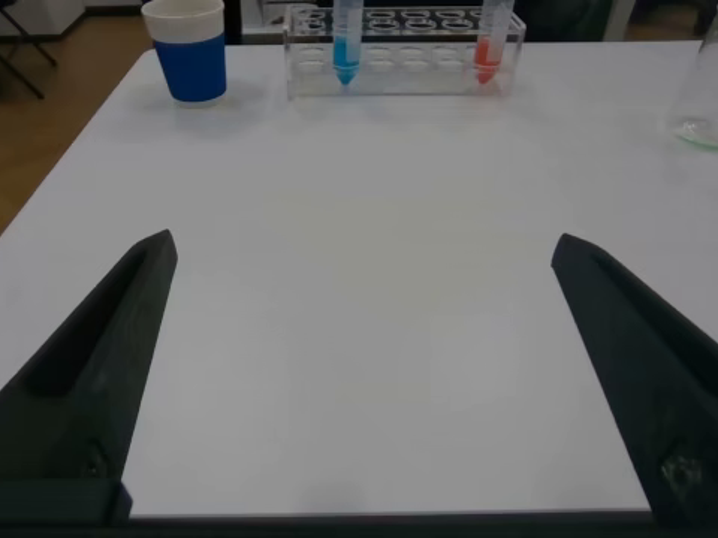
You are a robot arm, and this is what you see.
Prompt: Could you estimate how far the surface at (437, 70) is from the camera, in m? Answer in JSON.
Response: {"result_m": 0.507}

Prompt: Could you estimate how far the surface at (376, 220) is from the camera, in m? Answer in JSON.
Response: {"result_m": 0.362}

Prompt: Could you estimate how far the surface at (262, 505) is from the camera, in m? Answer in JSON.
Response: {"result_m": 0.213}

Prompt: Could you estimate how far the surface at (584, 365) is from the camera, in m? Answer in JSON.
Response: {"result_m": 0.276}

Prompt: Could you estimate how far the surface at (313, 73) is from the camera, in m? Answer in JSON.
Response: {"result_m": 0.499}

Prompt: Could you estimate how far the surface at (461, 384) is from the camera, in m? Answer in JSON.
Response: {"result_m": 0.263}

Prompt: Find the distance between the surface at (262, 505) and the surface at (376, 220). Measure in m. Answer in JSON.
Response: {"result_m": 0.214}

